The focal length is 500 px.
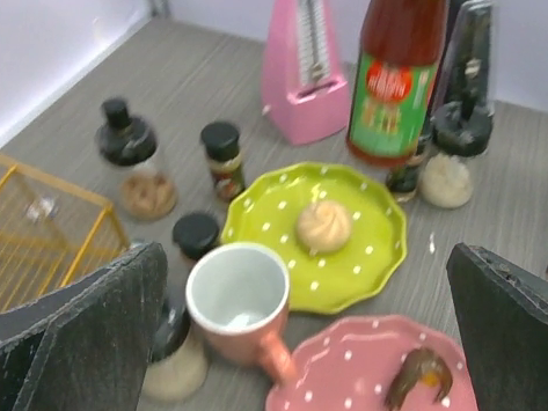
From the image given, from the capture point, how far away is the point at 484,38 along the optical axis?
0.515 metres

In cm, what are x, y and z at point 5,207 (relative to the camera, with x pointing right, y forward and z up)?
(-30.9, 61.2, -0.2)

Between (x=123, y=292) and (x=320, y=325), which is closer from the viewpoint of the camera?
(x=123, y=292)

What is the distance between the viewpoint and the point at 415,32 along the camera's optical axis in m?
0.278

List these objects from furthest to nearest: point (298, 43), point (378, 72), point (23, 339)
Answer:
point (298, 43) → point (378, 72) → point (23, 339)

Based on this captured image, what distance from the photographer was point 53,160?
0.659m

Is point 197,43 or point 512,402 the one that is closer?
point 512,402

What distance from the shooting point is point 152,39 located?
0.828 meters

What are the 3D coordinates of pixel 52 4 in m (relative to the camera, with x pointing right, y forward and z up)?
(-0.307, 0.724, 0.283)

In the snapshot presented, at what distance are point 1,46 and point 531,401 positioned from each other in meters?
0.749

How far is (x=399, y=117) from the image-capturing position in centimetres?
31.7

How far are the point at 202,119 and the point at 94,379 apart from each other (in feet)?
2.015

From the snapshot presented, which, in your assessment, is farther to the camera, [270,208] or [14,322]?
[270,208]

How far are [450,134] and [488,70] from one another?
0.112m

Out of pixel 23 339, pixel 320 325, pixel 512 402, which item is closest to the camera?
pixel 23 339

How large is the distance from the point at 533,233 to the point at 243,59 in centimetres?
48.9

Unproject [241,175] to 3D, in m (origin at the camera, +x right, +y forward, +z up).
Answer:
(-0.034, 0.557, 0.034)

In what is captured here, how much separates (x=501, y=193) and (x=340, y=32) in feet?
1.227

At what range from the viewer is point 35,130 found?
2.295 feet

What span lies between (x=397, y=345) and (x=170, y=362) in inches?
8.03

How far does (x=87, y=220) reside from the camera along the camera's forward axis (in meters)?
0.593

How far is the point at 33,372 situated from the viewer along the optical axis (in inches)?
3.13

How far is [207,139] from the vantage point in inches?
20.27
